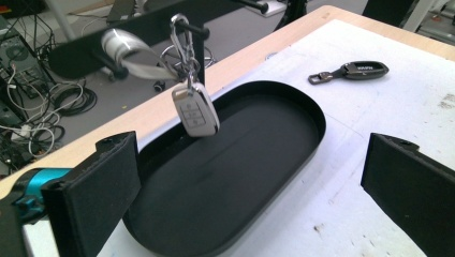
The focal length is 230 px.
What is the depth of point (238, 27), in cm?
185.3
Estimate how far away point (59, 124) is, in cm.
117.8
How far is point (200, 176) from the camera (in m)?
0.29
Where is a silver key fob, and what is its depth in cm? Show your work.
Position in the image: (193, 104)
Edges: (184, 83), (206, 135)
Apparent size = √((206 - 184)² + (135 - 83)²) = 56 px
Real size ≈ 6.3 cm
Depth = focal length × real size / apparent size = 230 × 6.3 / 56 = 25.9 cm
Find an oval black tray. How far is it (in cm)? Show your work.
Position in the image: (214, 178)
Edges: (144, 244), (288, 86)
Apparent size = √((288 - 144)² + (244 - 86)²) = 214 px
Real size ≈ 29.5 cm
Depth = focal length × real size / apparent size = 230 × 29.5 / 214 = 31.7 cm
